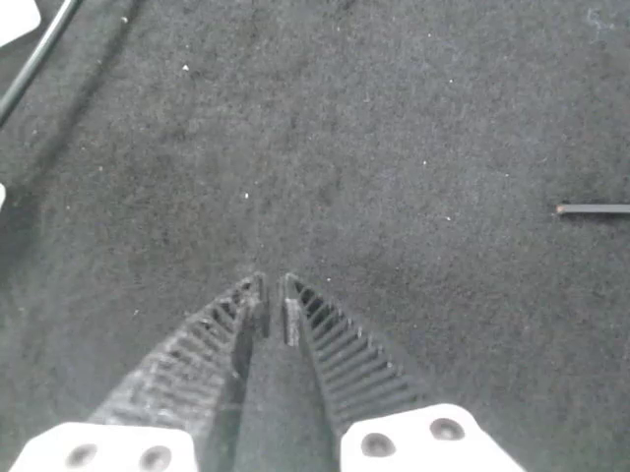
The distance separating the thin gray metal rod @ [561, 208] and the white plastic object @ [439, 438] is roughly 3.8 inches.
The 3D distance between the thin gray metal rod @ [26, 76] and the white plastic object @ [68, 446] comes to 5.0 inches.
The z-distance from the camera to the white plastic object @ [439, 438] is 3.0 inches.
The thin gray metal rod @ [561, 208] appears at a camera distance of 5.5 inches.
